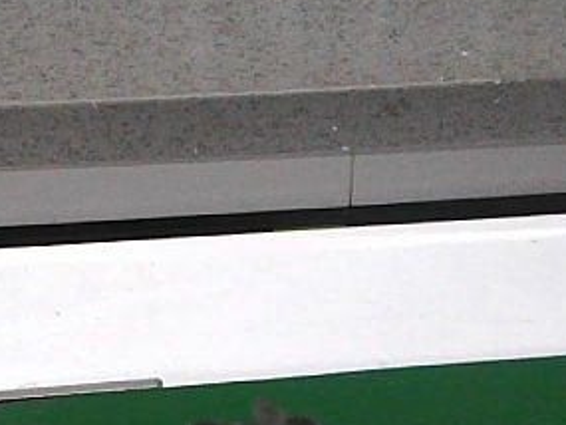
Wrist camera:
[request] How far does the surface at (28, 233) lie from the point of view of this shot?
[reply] 23 inches.
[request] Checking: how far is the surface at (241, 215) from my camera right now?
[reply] 23 inches.
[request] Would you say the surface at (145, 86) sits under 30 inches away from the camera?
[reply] Yes.
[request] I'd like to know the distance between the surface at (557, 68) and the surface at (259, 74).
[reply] 6 inches.
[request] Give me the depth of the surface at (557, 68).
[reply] 21 inches.
